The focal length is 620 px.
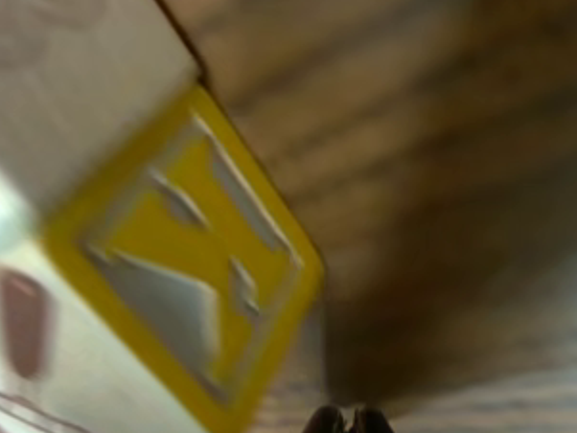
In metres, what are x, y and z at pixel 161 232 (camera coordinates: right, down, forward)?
(-0.012, 0.002, 0.063)

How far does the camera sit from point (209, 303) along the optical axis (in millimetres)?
66

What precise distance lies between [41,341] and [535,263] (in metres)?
0.054

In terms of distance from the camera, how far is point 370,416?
86mm

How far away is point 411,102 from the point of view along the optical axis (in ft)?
0.212

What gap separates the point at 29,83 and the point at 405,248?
0.149ft

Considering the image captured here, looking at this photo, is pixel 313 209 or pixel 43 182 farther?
pixel 313 209

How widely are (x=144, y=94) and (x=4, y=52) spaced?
0.015 metres

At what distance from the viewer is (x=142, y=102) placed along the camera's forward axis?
64 millimetres

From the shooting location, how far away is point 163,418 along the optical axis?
63 mm

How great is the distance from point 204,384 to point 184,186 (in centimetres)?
2.0

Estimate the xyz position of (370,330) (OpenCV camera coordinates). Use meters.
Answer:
(0.012, 0.016, 0.088)

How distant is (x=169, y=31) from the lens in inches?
2.71

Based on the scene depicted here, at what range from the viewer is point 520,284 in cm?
7.3

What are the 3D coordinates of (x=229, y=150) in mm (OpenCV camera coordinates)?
(-7, -8, 73)

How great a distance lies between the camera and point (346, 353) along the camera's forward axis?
0.304ft

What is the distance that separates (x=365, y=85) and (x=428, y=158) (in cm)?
1.1

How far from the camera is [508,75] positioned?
59 mm

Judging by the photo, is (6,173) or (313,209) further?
(313,209)
